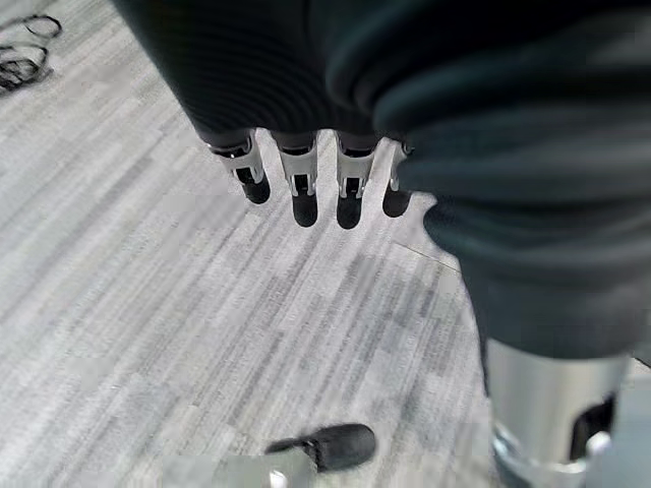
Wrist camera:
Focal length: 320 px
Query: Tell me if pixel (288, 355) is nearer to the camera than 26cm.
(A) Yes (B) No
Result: B
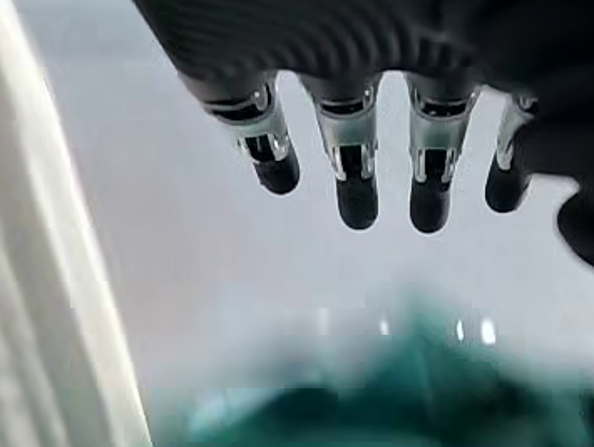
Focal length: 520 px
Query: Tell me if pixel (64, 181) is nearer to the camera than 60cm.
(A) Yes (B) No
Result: A
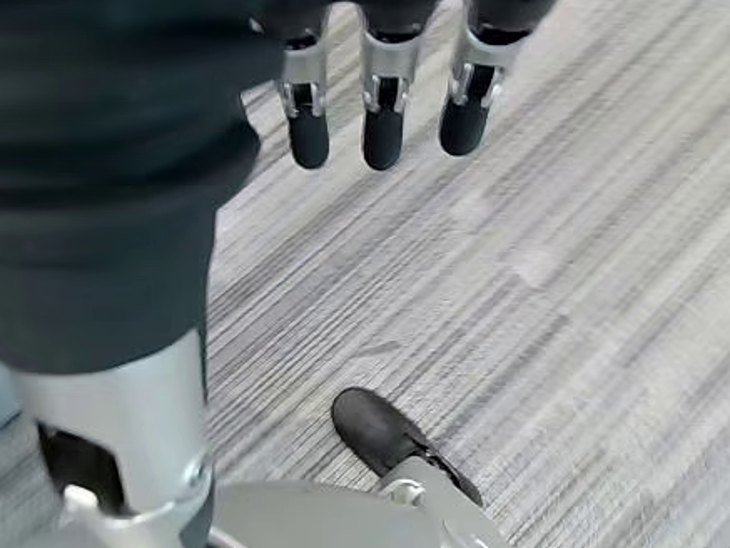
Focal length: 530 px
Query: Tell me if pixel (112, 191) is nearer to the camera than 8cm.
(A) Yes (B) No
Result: A
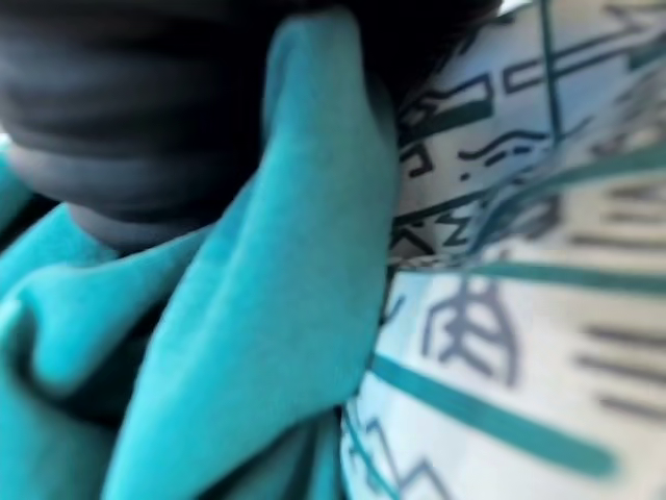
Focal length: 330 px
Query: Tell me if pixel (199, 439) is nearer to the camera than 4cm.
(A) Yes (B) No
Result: B
